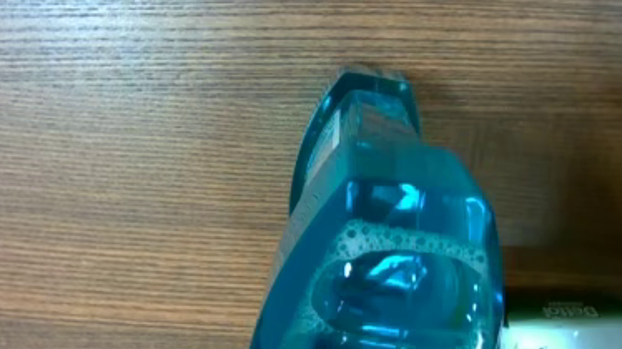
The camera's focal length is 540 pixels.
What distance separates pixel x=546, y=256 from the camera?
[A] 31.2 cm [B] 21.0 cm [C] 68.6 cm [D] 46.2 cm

[B] 21.0 cm

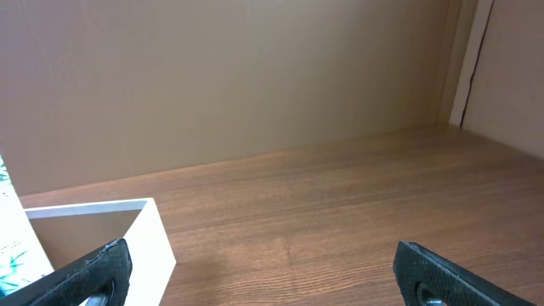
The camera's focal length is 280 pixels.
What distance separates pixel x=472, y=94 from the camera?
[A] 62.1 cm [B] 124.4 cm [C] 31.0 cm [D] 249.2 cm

[A] 62.1 cm

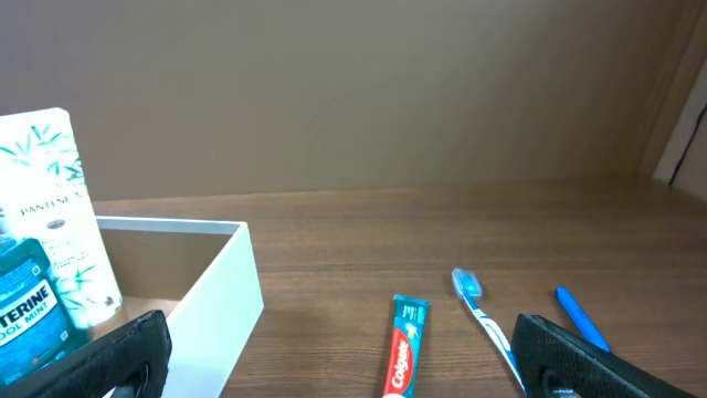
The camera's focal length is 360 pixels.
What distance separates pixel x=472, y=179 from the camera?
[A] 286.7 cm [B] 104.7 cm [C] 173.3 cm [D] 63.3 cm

[D] 63.3 cm

